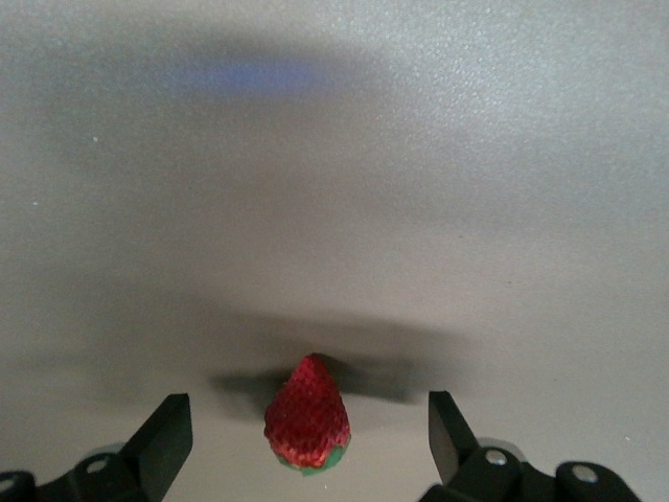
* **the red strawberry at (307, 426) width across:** 3.0 cm
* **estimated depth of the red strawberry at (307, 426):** 13.7 cm
